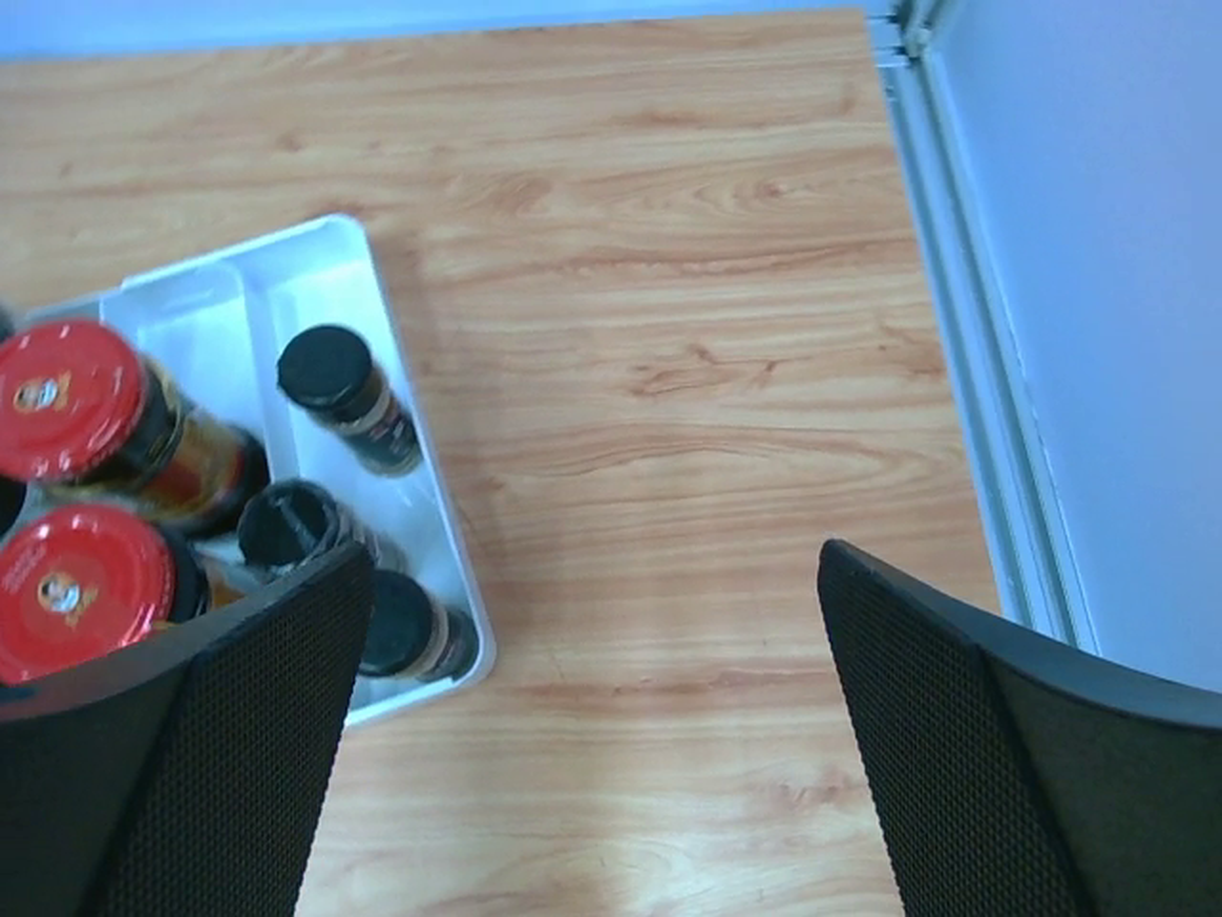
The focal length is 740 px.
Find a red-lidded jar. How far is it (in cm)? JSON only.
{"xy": [96, 577], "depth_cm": 25.5}
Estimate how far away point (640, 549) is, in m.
0.40
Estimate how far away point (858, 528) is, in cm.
39.7
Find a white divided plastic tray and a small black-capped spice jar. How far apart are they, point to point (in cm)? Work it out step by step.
White divided plastic tray: at (214, 316), depth: about 44.2 cm
Small black-capped spice jar: at (329, 373), depth: about 31.5 cm
Gap in the image plane: about 12.6 cm
Depth gap = 44.2 - 31.5 = 12.7 cm
Distance = sqrt(gap in the image plane^2 + depth gap^2) = sqrt(12.6^2 + 12.7^2) = 17.9 cm
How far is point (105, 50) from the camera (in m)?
0.53
